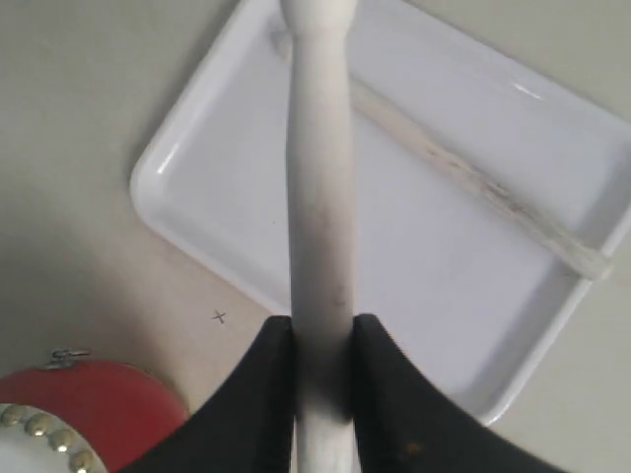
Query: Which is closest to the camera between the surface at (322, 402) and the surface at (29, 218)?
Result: The surface at (322, 402).
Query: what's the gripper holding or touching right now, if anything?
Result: a pale, off-white stick
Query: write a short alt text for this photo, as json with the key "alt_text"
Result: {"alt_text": "dark gripper fingers at a pale stick above a white tray with another stick, with a red round object in the corner"}
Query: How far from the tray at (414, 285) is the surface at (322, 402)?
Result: 0.199 m.
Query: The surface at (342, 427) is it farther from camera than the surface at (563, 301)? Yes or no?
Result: No.
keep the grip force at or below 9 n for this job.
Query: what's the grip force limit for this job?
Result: the grip force limit is 9 n.
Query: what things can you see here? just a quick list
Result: white tray, two pale sticks, red round object, dark gripper fingers
